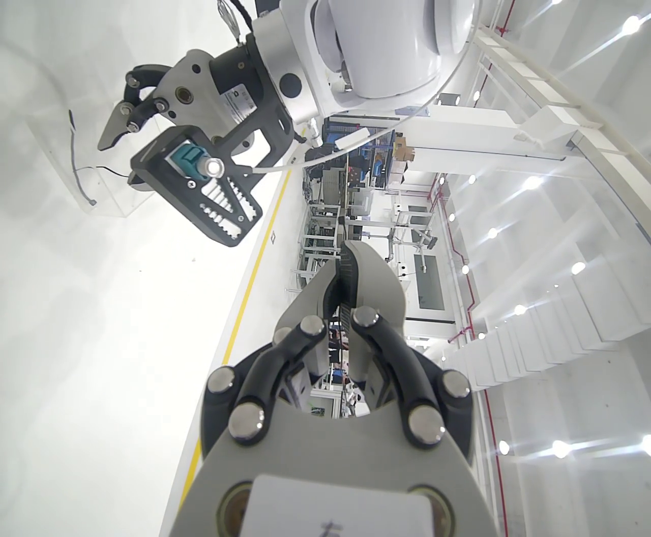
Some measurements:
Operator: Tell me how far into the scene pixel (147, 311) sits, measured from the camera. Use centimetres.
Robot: 31.1
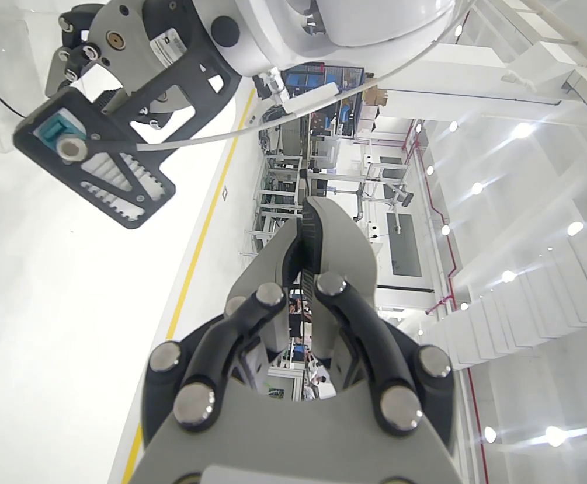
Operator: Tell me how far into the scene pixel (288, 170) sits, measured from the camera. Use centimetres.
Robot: 468.9
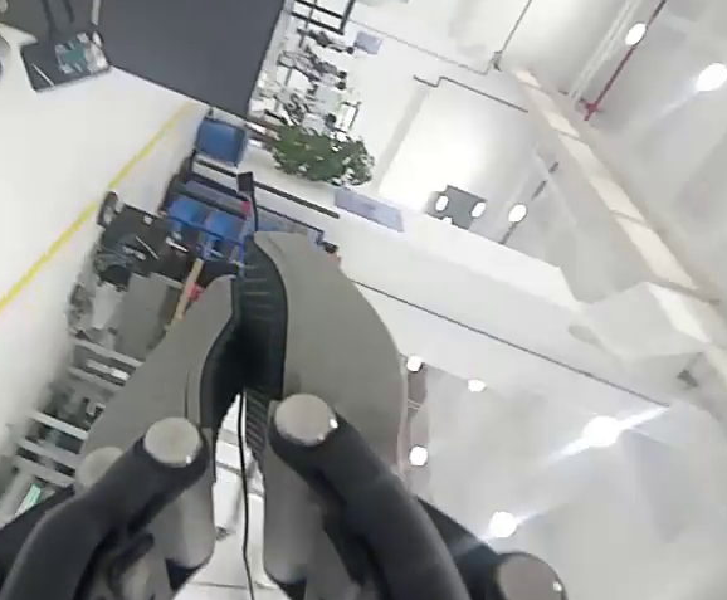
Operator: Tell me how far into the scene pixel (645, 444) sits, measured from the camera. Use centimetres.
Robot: 497.5
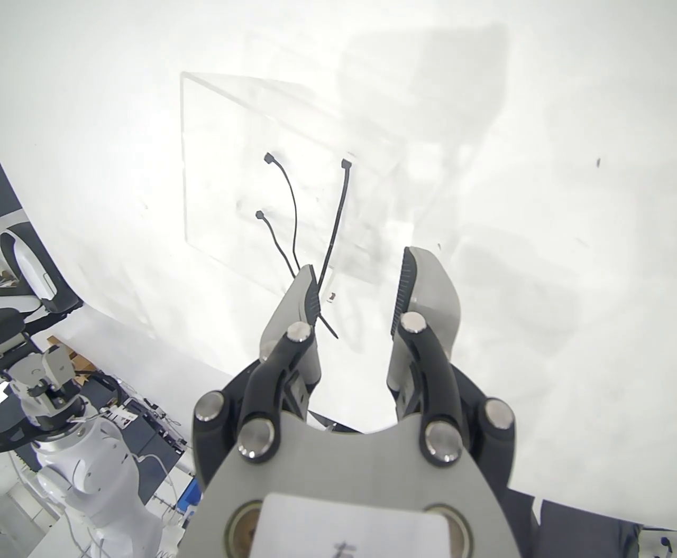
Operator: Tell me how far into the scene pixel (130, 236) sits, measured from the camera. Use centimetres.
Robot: 24.7
